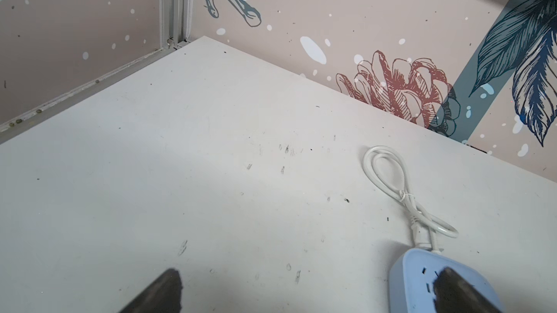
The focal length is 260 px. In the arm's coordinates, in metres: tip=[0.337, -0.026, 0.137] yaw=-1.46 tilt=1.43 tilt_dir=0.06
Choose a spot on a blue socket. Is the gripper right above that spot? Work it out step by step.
Blue socket: at (415, 307)
Where the gripper would land: below the picture
Gap right in the picture ≈ 0.125 m
Gap up in the picture ≈ 0.045 m
Picture right, in the arm's axes = (cos(yaw), sin(yaw)) = (cos(-1.46), sin(-1.46)) = (0.111, -0.994)
Picture up, in the arm's axes = (-sin(yaw), cos(yaw)) = (0.994, 0.111)
Move = gap right × picture right + gap up × picture up = 0.125 × (0.111, -0.994) + 0.045 × (0.994, 0.111) = (0.059, -0.119) m
Goal = tip + move = (0.337, -0.026) + (0.059, -0.119) = (0.396, -0.145) m
Length of the move = √(0.059² + (-0.119)²) = 0.133 m
Lined up (within 0.02 m)? 0.133 ≥ 0.02, so no
